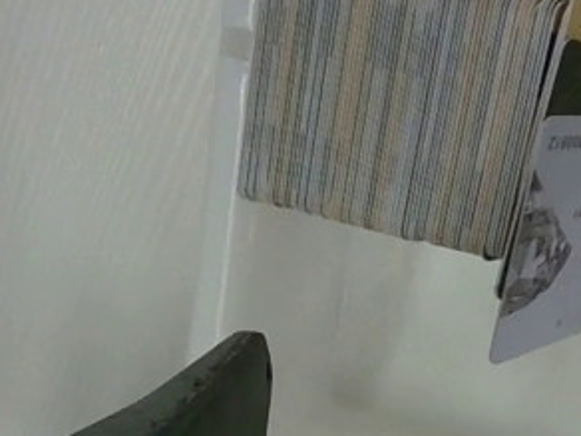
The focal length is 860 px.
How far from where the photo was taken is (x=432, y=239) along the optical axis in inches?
6.91

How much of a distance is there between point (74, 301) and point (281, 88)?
0.172 metres

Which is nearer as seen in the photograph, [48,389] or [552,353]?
[552,353]

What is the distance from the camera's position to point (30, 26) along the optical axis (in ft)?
1.017

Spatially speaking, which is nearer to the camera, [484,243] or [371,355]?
[484,243]

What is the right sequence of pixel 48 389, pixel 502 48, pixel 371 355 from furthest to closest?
pixel 48 389 → pixel 371 355 → pixel 502 48

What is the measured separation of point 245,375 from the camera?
13.1 cm

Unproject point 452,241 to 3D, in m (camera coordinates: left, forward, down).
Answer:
(-0.033, 0.173, 0.005)

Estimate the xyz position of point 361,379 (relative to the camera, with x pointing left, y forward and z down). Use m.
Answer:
(-0.024, 0.285, 0.054)

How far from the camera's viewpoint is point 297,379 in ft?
0.967

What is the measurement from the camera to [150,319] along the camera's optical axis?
12.45 inches

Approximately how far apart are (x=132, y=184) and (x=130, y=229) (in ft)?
0.054

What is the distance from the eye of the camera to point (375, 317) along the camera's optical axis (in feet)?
0.912

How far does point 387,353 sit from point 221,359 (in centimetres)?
15.7

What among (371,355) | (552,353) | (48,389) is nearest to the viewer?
(552,353)

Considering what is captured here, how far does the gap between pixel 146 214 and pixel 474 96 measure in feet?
0.545

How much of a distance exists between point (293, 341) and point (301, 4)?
0.141 meters

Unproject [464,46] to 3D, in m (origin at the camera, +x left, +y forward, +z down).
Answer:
(-0.034, 0.165, -0.033)

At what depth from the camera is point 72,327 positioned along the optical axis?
1.088ft

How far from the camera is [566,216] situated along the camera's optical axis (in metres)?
0.173

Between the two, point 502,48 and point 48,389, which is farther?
point 48,389

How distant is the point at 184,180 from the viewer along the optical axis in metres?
0.298

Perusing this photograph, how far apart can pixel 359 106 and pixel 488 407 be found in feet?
0.432
